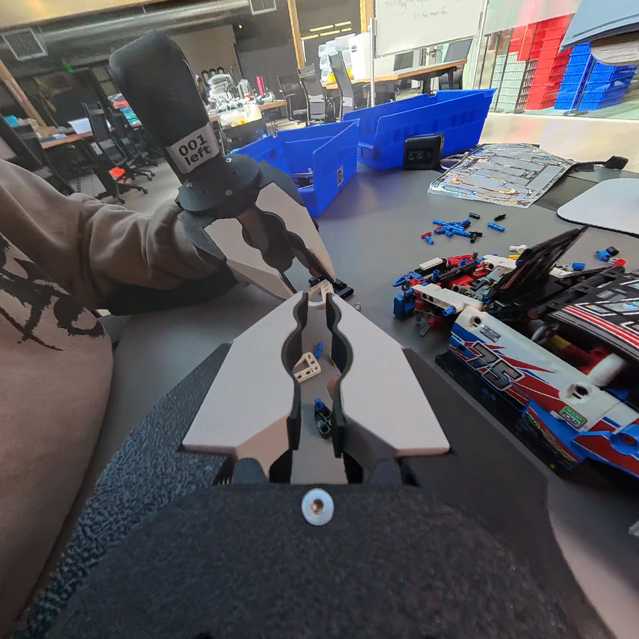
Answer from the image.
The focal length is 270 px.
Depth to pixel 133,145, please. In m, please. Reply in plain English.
4.5 m, roughly.
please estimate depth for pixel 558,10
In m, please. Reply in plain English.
Pixel 558,10 sits about 3.1 m away.
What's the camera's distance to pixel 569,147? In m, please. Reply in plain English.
I'd say 2.5 m.
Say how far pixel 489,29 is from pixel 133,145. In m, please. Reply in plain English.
It comes to 5.7 m.
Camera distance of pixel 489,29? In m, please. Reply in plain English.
Estimated at 3.8 m.
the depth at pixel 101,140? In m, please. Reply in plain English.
3.4 m or so.
